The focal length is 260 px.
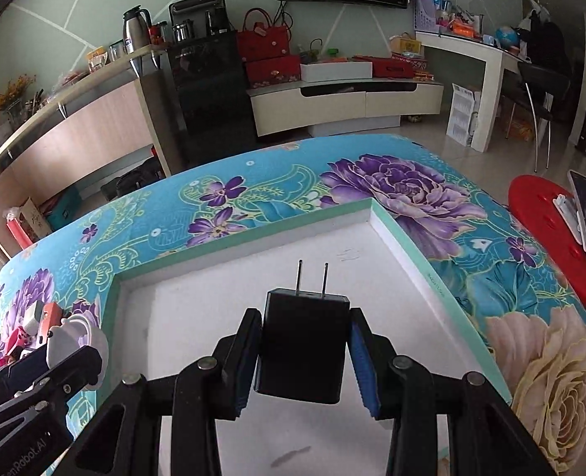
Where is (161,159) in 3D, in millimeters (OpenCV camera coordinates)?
(-534, -325, 906)

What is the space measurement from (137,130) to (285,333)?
150.6 cm

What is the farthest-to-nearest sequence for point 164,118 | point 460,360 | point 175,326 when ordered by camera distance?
point 164,118, point 175,326, point 460,360

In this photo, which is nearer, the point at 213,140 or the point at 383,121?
the point at 213,140

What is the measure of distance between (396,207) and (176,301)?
0.265 metres

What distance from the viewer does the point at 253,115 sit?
3.917ft

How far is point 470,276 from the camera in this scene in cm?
20.1

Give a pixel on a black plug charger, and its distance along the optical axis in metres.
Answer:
(302, 347), 0.104 metres

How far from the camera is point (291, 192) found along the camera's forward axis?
1.077ft

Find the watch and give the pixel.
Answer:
(73, 338)

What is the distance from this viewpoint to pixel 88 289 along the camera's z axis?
25.3 centimetres

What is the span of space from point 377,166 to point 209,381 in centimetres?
35.2

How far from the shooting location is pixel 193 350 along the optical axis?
0.622 ft

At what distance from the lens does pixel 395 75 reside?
130.1cm

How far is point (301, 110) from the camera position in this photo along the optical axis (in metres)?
1.244

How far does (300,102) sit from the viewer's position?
1.211 meters

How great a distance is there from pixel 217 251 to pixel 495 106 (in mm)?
1763

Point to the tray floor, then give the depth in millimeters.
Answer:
[227,309], 216 millimeters

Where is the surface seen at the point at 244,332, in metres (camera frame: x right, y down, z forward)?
(-0.019, 0.036, 0.092)
